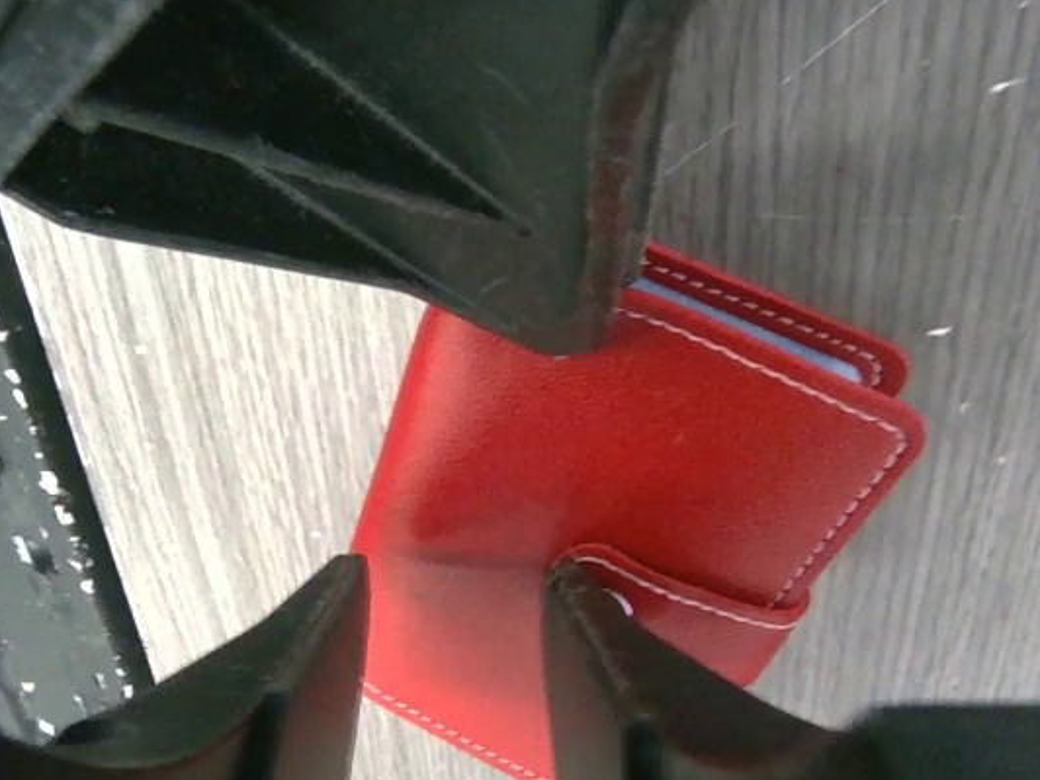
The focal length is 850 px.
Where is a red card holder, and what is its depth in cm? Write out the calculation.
Position in the image: (681, 458)
Edges: (390, 428), (806, 604)
Span in the image = √((806 - 390)² + (604 - 428)²) = 452 px
Actual span ≈ 7.1 cm
Distance = focal length · actual span / span in the image = 850 · 7.1 / 452 = 13.4 cm
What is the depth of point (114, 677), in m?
0.232
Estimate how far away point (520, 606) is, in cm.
14.6
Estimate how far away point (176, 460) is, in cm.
18.7
